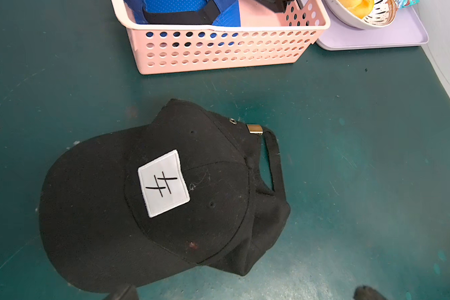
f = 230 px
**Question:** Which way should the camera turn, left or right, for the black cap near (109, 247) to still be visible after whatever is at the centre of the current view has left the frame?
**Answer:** Left.

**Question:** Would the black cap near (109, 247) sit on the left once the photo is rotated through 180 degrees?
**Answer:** No.

